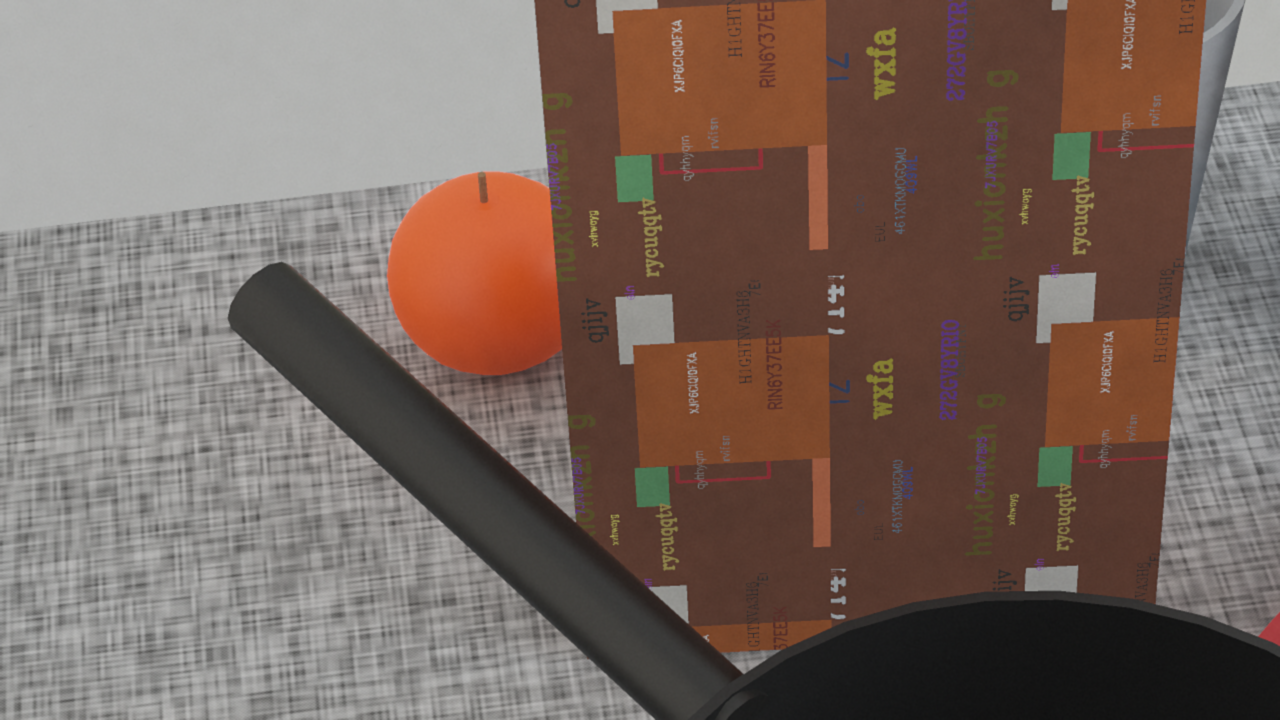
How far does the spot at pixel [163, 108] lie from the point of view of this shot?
227.4 cm
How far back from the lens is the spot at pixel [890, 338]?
89.0 cm
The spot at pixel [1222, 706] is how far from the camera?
82.9 cm
